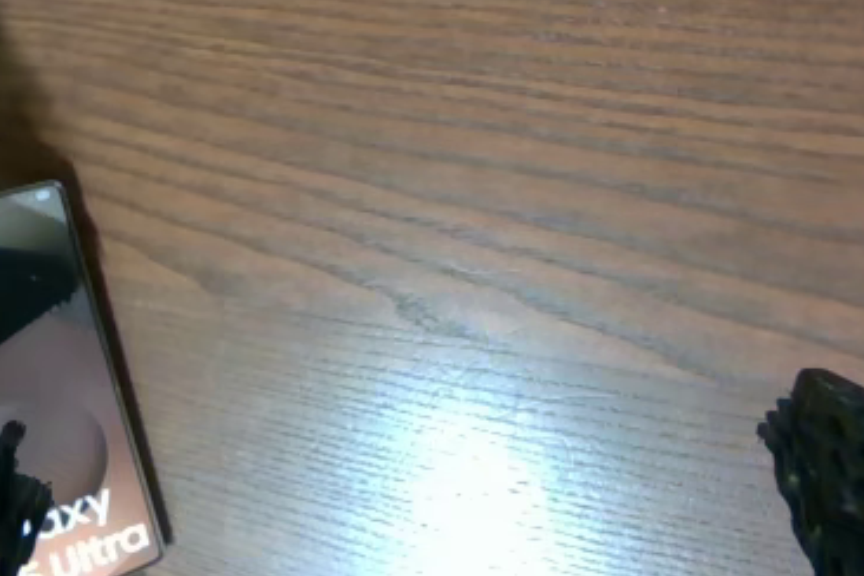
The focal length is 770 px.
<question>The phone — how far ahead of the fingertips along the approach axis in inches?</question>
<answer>7.0 inches</answer>
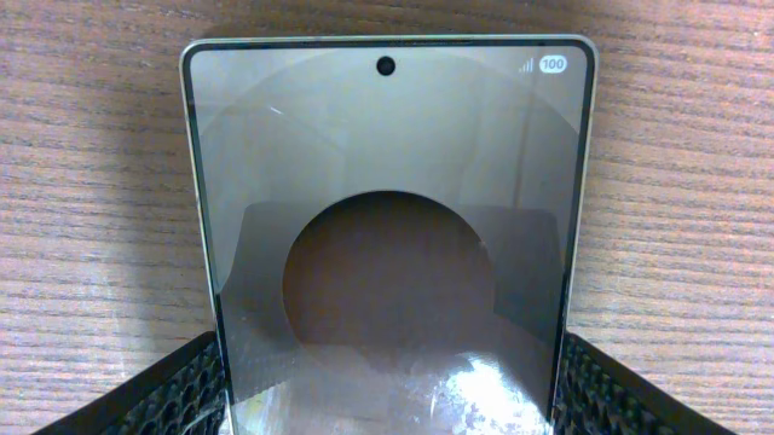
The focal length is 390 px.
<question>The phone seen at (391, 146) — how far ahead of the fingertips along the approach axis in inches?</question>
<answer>0.4 inches</answer>
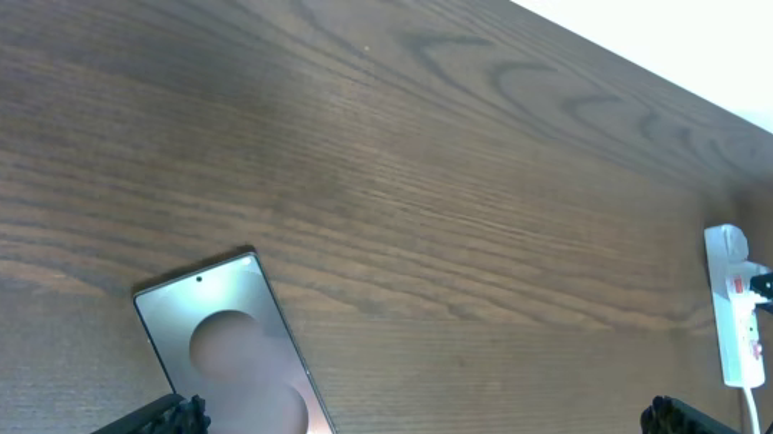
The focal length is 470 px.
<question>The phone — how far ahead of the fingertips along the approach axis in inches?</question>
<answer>6.7 inches</answer>
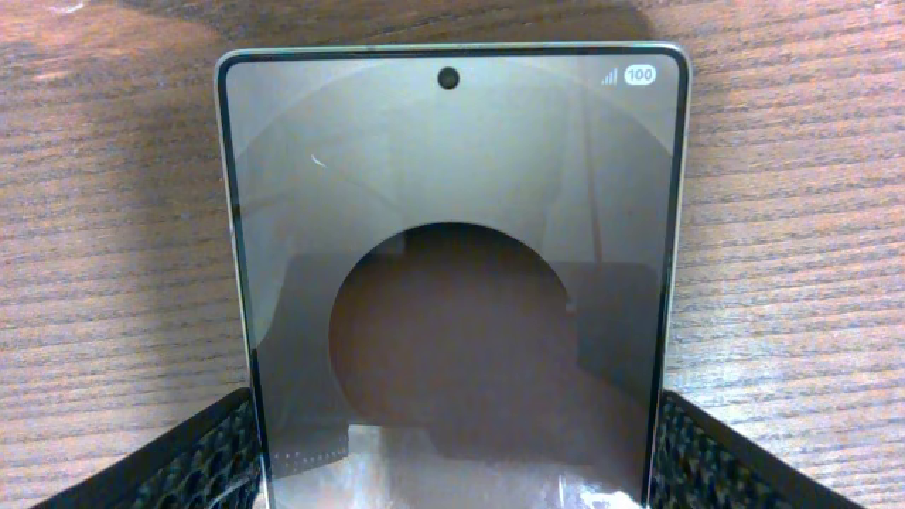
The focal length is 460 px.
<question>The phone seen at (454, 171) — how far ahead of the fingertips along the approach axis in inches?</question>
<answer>0.3 inches</answer>
